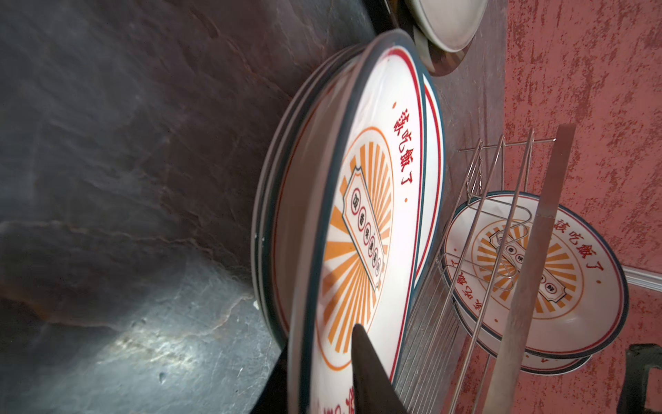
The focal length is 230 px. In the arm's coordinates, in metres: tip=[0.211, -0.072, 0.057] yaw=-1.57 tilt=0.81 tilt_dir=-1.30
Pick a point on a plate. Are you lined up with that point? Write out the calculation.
Plate: pixel (580, 312)
Spot straight below the gripper: (326, 340)
Error right in the picture ≈ 0.279 m
Error up in the picture ≈ -0.092 m (measured in the arm's xy plane; from this camera angle, the point appears above the landing spot)
Picture right, in the arm's axes = (cos(yaw), sin(yaw)) = (cos(-1.57), sin(-1.57)) = (0.001, -1.000)
Picture up, in the arm's axes = (-sin(yaw), cos(yaw)) = (1.000, 0.001)
Move = error right * picture right + error up * picture up = 0.279 * (0.001, -1.000) + (-0.092) * (1.000, 0.001) = (-0.092, -0.279) m
New position = tip + move = (0.211, -0.072) + (-0.092, -0.279) = (0.119, -0.351) m
Length of the move = sqrt((-0.092)^2 + (-0.279)^2) = 0.294 m
Lined up (within 0.02 m)? 0.294 >= 0.02, so no
